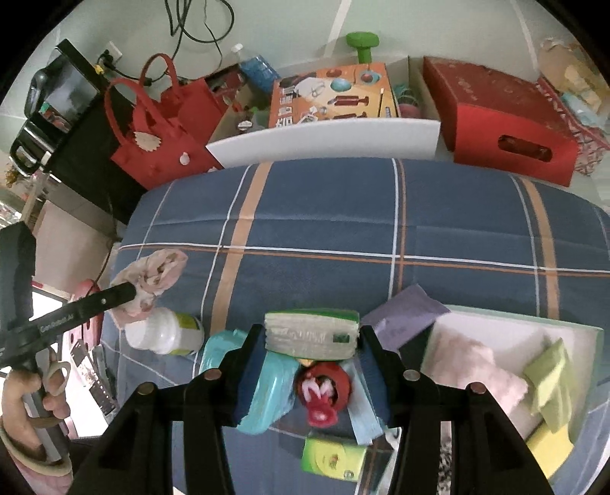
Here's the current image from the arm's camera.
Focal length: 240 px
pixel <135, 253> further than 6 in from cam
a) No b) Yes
b) Yes
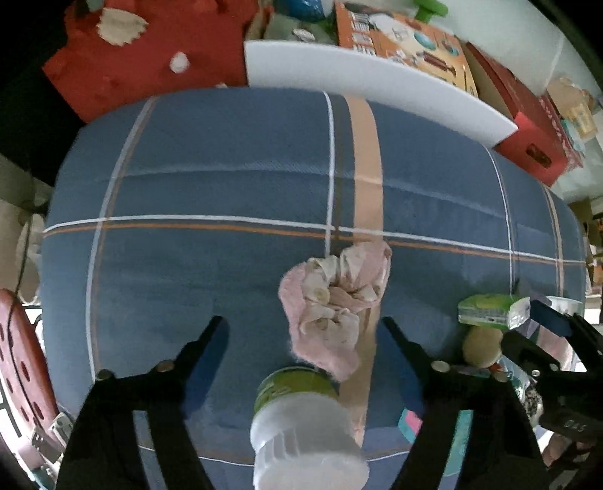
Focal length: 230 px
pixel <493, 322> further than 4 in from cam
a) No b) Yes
b) Yes
